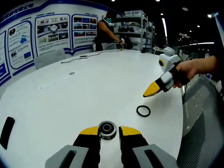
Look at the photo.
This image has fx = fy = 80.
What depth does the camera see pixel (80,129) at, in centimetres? Approx. 17.3 centimetres
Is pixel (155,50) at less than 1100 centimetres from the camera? Yes
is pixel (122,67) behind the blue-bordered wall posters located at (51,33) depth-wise No
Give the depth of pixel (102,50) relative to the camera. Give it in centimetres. Approx. 146.0 centimetres
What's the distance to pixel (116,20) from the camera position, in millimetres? Approx. 2231 millimetres
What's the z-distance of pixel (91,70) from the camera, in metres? Approx. 0.505 metres
